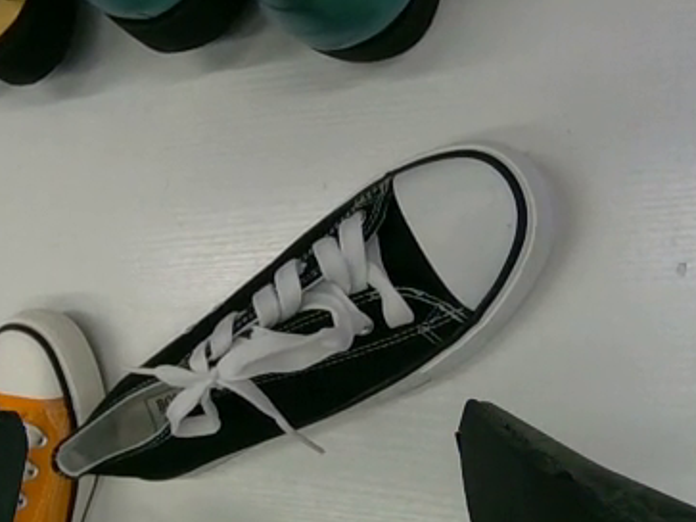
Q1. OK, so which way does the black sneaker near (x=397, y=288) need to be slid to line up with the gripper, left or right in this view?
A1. left

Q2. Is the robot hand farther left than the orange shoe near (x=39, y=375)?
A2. no

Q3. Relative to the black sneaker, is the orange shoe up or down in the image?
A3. down

